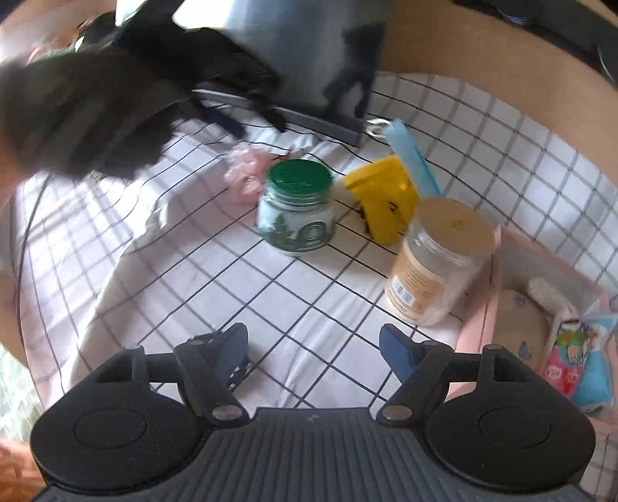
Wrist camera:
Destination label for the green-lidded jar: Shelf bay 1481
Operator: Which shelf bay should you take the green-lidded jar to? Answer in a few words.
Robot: Shelf bay 1481
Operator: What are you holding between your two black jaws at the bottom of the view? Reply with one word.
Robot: Nothing
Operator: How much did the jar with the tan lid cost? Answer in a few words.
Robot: Can't tell from the photo.
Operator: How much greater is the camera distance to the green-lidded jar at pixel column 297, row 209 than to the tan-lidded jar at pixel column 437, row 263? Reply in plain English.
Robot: Roughly 57 mm.
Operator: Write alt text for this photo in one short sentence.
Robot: An open black gripper faces two jars, a pink box and other small items on a white cloth with a dark grid.
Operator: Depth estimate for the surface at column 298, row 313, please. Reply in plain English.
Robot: Approximately 275 mm.
